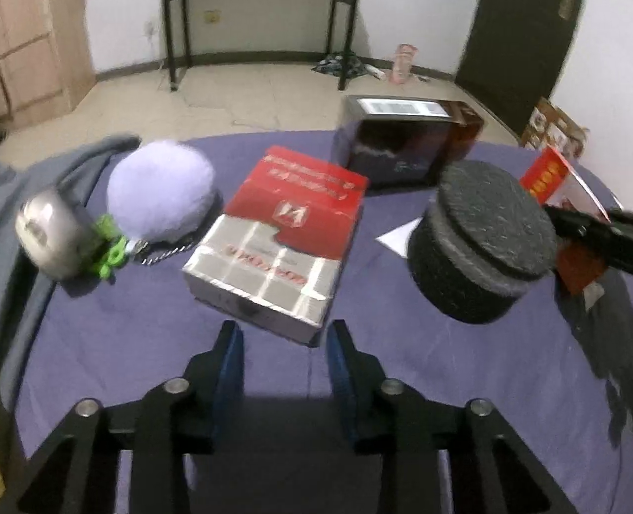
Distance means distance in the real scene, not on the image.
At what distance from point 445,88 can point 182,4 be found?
5.933 feet

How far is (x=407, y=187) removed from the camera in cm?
19.9

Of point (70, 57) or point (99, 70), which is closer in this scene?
point (70, 57)

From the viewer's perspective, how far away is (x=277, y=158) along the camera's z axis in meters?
0.159

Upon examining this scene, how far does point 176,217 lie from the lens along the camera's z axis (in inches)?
5.29

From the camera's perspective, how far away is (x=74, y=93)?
3.598 ft

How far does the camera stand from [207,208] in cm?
15.2

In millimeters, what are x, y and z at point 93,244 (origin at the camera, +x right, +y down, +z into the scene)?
(-113, -7, 127)

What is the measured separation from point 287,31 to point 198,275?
6.443 ft

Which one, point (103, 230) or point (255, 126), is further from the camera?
point (255, 126)

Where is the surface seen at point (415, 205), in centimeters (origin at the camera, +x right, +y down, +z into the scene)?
(6.5, -3.3, 19.1)

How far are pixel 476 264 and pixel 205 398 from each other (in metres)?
0.108

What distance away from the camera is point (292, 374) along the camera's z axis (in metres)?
0.127

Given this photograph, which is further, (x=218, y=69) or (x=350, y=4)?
(x=218, y=69)

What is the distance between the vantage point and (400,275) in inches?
6.29

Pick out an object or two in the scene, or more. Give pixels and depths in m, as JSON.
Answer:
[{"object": "black foam puck", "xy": [481, 243], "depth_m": 0.106}, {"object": "desk", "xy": [285, 372], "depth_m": 0.127}]

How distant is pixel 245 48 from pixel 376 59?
0.886 metres

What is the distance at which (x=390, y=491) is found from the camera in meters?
0.048
